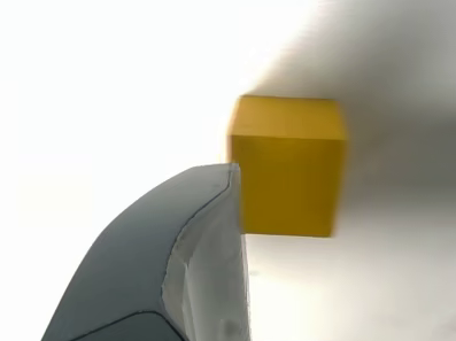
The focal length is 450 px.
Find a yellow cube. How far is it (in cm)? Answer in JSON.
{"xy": [288, 167], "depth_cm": 15.3}
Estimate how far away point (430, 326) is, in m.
0.24
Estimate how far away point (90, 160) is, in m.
0.20
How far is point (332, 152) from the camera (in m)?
0.15
